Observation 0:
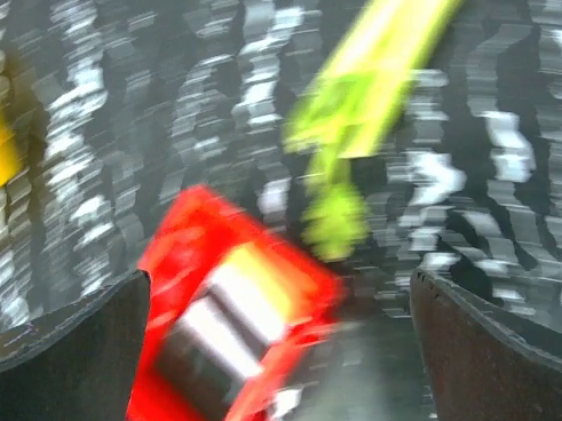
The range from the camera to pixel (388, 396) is 0.305 metres.
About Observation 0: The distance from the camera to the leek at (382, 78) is 0.329 metres.
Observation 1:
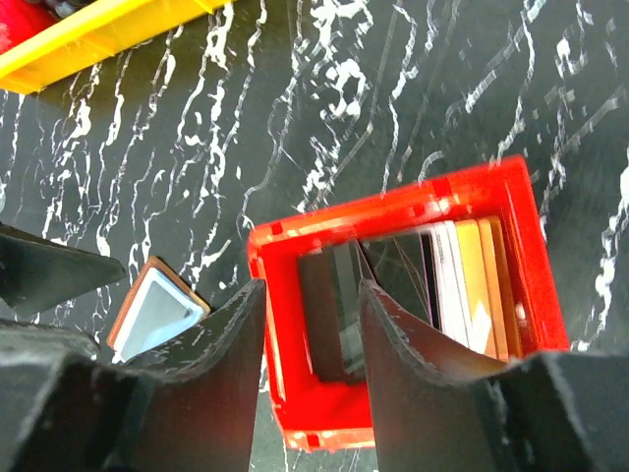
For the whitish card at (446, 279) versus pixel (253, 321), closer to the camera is pixel (253, 321).
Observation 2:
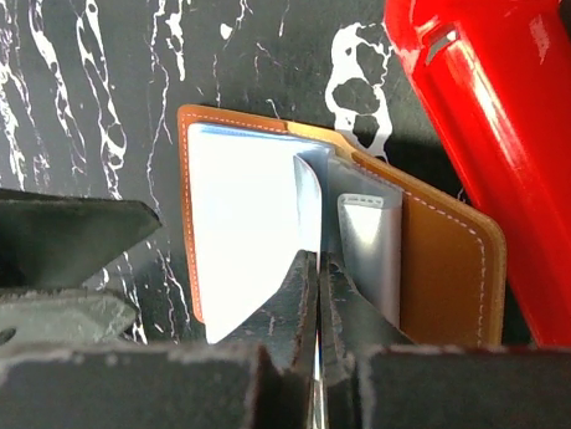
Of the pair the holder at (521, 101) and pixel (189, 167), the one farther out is pixel (189, 167).
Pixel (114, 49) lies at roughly 0.236 metres from the camera.
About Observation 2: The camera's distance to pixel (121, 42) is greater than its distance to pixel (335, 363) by 0.161 metres.
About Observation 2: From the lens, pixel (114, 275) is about 0.312 metres away.
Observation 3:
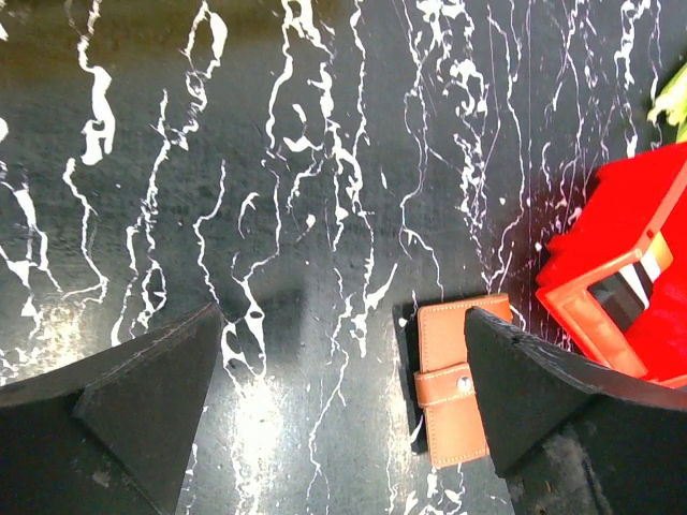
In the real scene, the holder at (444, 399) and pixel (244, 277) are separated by 0.147 metres, point to point.
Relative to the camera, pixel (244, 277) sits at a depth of 0.241 metres.
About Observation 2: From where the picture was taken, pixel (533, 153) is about 0.079 metres away.
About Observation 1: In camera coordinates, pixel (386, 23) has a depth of 0.269 metres.
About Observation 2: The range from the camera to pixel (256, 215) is 0.181 metres.
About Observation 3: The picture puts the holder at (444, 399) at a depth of 0.266 metres.
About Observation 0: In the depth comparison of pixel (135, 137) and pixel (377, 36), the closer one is pixel (377, 36).
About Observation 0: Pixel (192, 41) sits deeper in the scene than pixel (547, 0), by 0.106 metres.
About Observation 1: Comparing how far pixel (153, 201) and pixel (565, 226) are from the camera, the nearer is pixel (565, 226).
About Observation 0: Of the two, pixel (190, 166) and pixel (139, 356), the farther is pixel (190, 166).
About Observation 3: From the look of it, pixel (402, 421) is 0.273 metres from the camera.
